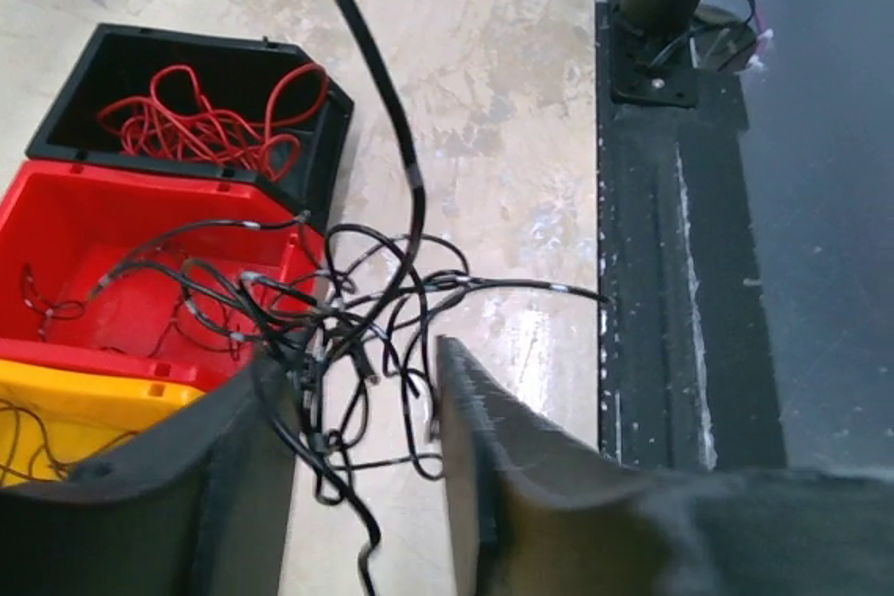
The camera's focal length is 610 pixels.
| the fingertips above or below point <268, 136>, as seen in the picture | Below |
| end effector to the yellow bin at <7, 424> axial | 7.3 centimetres |
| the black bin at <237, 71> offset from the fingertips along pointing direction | 30.2 centimetres |
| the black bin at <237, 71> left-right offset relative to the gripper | Left 10.6 centimetres |
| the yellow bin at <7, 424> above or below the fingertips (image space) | Below |
